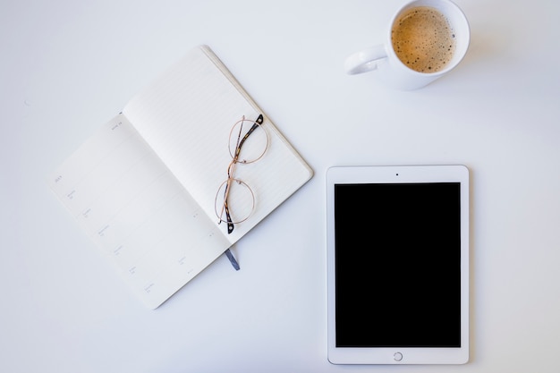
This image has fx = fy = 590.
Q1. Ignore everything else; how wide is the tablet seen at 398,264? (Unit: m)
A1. 0.168 meters.

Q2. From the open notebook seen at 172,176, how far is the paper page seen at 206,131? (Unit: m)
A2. 0.069 meters.

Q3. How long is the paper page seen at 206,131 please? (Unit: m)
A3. 0.212 meters.

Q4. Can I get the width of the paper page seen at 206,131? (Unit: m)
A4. 0.128 meters.

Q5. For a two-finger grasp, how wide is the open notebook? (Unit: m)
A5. 0.261 meters.

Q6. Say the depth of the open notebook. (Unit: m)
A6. 0.725 meters.

